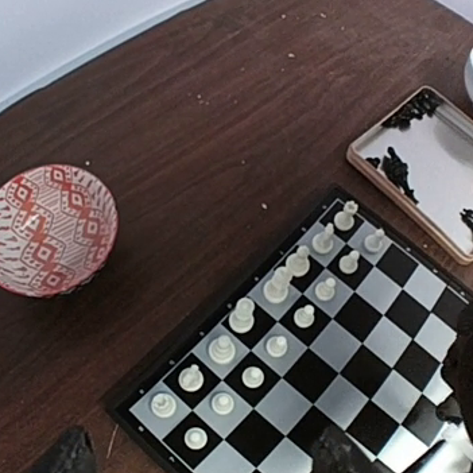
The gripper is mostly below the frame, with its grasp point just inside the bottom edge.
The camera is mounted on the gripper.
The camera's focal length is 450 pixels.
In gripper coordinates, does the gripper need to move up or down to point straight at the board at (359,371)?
Down.

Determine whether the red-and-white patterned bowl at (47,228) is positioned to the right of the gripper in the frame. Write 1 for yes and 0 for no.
0

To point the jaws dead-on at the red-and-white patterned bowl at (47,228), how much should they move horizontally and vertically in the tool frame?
0.140 meters left; 0.085 meters down.

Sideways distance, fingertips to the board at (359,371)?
0.120 meters right.

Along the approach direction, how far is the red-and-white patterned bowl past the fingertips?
0.287 meters.

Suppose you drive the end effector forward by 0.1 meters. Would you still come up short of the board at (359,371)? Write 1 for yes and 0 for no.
1

